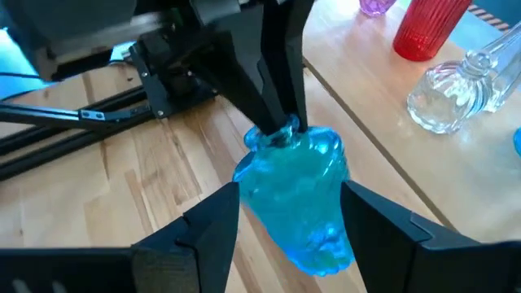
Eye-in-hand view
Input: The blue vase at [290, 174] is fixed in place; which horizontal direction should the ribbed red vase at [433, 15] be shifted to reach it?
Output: left
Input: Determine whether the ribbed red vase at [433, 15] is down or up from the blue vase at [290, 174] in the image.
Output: up
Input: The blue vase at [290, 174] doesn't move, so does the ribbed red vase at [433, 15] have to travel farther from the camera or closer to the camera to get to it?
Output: closer
